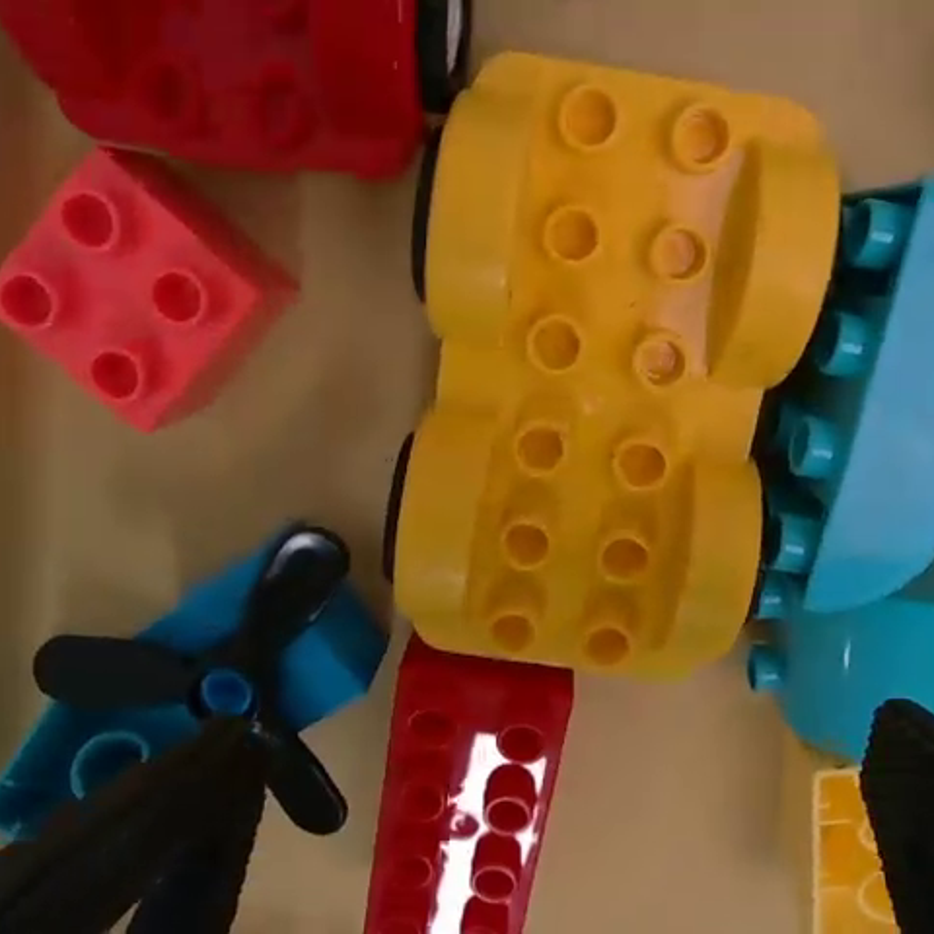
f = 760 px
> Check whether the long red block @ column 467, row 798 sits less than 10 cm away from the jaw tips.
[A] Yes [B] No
[A]
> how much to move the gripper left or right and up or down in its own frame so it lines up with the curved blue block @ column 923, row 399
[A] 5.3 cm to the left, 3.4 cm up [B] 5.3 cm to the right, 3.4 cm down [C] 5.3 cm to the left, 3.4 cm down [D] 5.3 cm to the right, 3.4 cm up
[D]
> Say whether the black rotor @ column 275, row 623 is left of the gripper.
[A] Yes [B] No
[A]
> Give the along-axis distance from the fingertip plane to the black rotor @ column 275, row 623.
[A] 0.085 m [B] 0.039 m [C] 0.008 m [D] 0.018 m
[B]
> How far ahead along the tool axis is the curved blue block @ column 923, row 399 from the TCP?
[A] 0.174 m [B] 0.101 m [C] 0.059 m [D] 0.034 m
[D]
